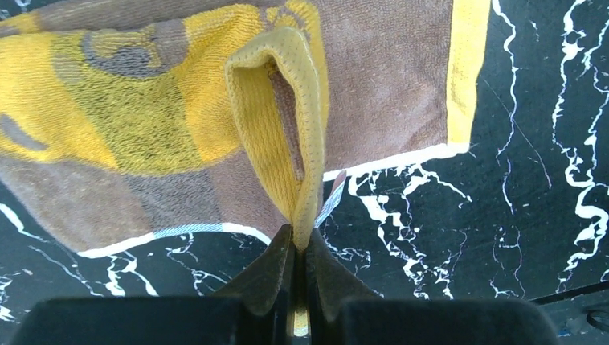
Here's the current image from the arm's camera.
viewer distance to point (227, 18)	15.6 cm
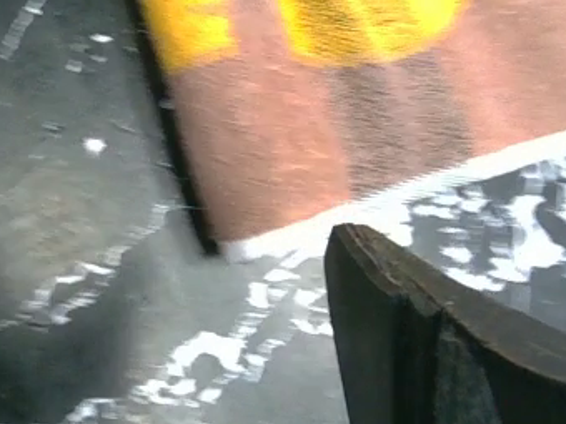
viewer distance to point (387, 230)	26.2 cm
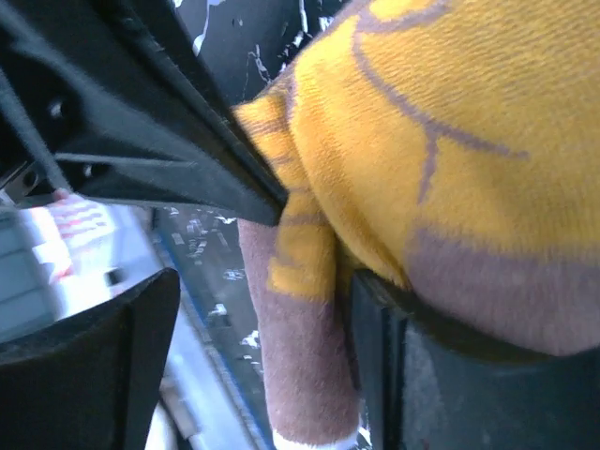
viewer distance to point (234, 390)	38.0 cm
